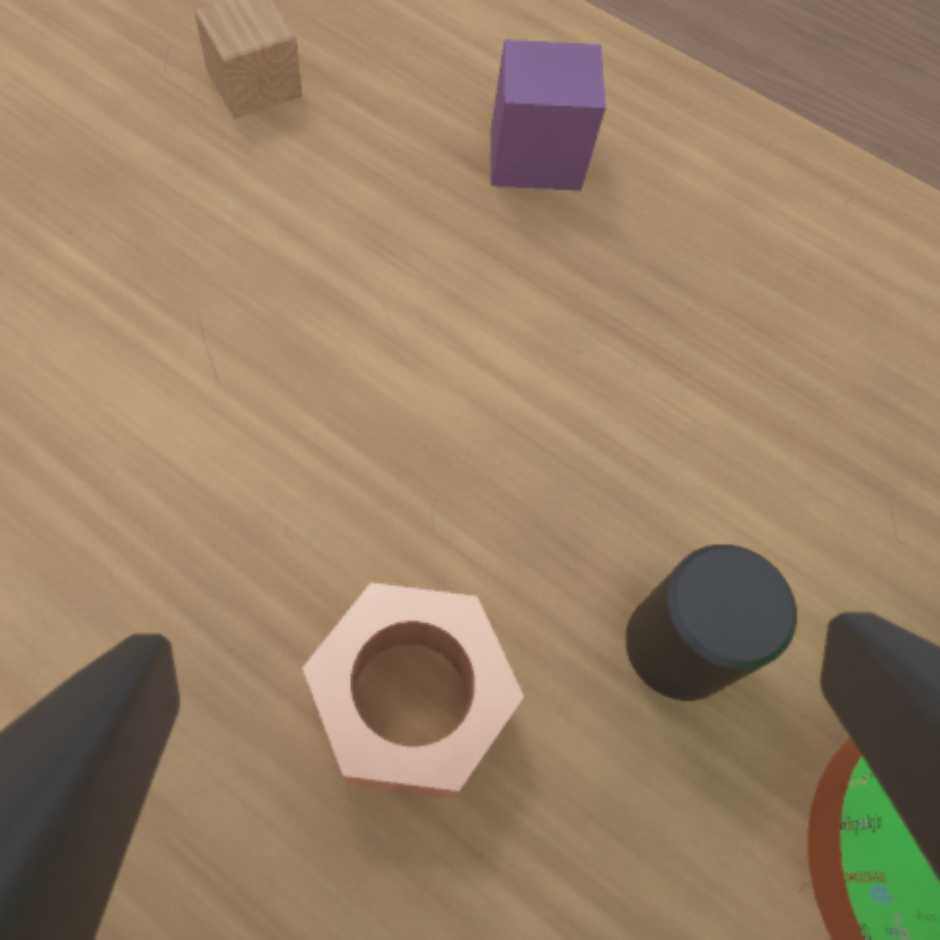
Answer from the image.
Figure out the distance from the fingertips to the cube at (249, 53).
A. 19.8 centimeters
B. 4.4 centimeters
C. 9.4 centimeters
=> A. 19.8 centimeters
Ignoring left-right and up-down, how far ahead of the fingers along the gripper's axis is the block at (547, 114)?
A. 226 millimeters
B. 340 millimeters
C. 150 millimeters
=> C. 150 millimeters
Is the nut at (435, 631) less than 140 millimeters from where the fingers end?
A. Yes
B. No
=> A. Yes
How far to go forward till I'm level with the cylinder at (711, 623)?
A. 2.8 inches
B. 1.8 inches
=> B. 1.8 inches
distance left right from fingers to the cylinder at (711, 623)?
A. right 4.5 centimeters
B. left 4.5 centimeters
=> A. right 4.5 centimeters
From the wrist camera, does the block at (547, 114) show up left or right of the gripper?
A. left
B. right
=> B. right
